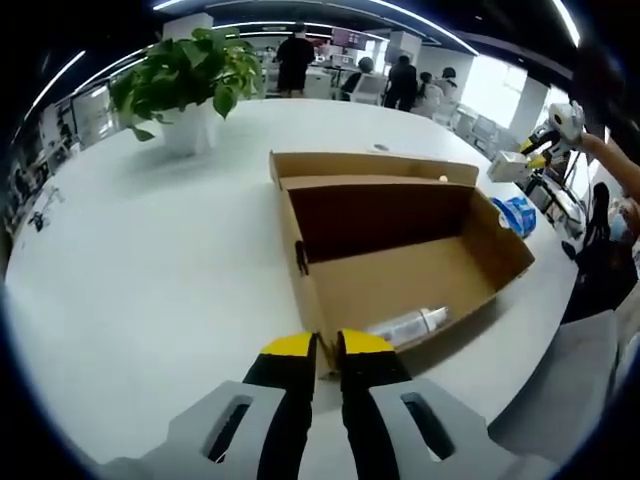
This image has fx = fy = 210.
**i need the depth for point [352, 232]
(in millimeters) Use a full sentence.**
Point [352, 232] lies at roughly 250 millimeters from the camera.

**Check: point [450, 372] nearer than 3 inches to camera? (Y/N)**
N

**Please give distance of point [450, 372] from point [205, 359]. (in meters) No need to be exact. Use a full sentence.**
Point [450, 372] and point [205, 359] are 0.25 meters apart.

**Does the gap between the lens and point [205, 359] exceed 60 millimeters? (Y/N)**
Y

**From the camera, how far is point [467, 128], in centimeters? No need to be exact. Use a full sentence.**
Looking through the camera, point [467, 128] is about 348 centimeters away.

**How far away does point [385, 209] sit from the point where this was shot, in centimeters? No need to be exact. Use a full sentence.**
Along the camera's viewing axis, point [385, 209] is 24 centimeters out.

